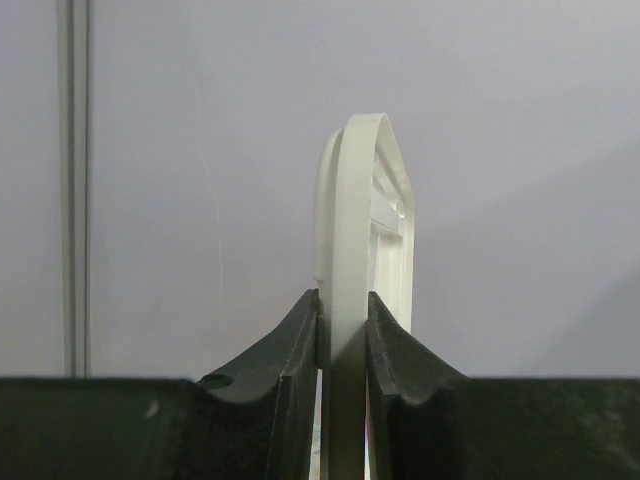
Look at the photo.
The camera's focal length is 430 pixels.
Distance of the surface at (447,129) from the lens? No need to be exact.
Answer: Around 64 centimetres
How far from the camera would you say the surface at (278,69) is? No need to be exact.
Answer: Around 60 centimetres
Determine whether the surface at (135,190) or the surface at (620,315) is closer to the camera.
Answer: The surface at (135,190)
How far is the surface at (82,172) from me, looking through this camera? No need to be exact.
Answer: Around 65 centimetres
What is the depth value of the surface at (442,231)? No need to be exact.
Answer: Around 71 centimetres
